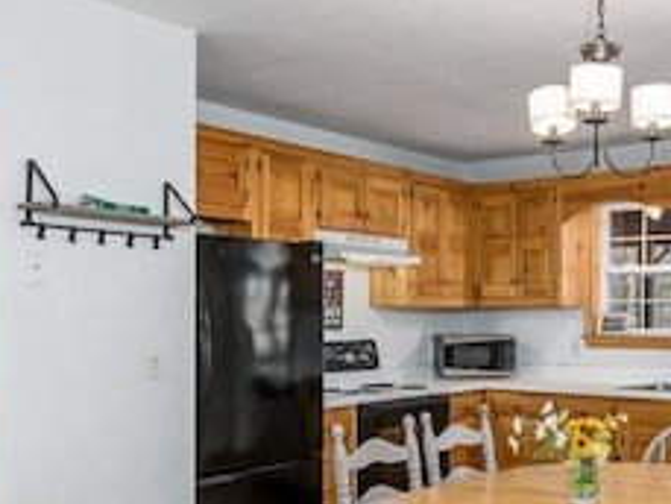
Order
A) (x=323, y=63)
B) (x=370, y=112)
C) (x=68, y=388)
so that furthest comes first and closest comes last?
(x=370, y=112) → (x=323, y=63) → (x=68, y=388)

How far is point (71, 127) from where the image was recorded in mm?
3499

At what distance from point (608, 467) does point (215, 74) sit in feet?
8.07

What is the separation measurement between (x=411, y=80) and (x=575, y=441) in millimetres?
2210

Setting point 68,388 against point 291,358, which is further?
point 291,358

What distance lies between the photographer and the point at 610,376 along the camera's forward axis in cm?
562

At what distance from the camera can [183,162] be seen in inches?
150

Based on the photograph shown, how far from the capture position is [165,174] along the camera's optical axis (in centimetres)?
376

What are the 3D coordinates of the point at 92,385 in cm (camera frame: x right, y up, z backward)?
(-81, -47, -349)

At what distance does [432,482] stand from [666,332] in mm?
2742

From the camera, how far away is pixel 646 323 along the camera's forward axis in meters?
5.65

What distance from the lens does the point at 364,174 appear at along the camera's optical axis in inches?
211

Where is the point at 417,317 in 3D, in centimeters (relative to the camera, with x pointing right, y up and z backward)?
(54, -43, -621)

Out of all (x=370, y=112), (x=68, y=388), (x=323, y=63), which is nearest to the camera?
(x=68, y=388)

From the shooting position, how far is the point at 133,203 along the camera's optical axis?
3.65 metres

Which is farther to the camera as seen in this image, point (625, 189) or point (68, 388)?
point (625, 189)

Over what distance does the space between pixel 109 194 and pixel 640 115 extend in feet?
6.11

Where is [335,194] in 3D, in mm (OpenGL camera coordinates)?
(24, 291, -5173)

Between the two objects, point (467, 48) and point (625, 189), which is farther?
point (625, 189)

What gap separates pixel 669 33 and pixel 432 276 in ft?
8.68

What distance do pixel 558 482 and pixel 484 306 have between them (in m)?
2.93

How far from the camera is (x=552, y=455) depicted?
2827mm

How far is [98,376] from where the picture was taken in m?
3.52
